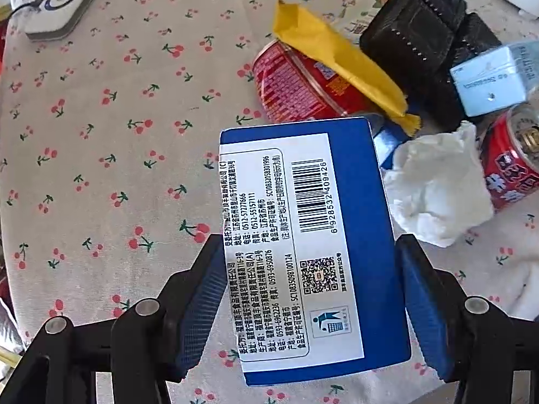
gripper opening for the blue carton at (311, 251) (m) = 0.055
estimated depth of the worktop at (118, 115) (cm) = 20.9
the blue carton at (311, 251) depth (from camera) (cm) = 10.3
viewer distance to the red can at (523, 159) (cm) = 15.3
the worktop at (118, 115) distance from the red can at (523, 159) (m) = 0.260
